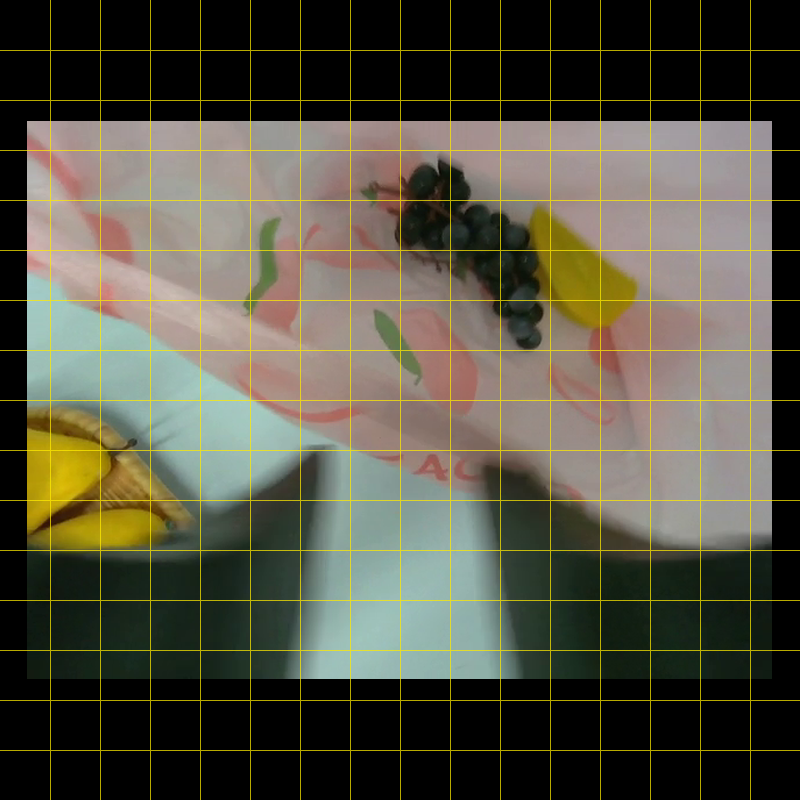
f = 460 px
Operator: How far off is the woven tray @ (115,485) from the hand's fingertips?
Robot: ~22.9cm
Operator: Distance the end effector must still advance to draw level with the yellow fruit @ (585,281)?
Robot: ~18.4cm
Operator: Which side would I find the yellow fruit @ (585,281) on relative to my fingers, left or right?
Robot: right
